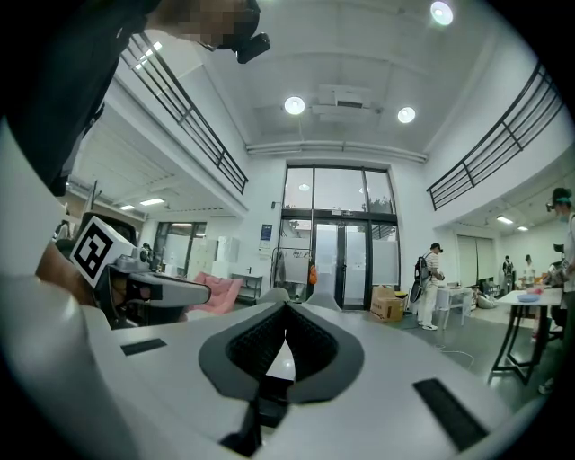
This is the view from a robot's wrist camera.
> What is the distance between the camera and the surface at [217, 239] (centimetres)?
It's roughly 378.4 centimetres from the lens.
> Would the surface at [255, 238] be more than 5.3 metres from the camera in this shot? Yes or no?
No
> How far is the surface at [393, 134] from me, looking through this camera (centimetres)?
Roughly 320.3 centimetres.
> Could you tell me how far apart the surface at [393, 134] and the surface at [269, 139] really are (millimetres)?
Around 4302 millimetres.
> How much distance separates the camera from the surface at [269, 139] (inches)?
Estimated at 164.4 inches.
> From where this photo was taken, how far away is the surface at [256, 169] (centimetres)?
I'd say 413.2 centimetres.
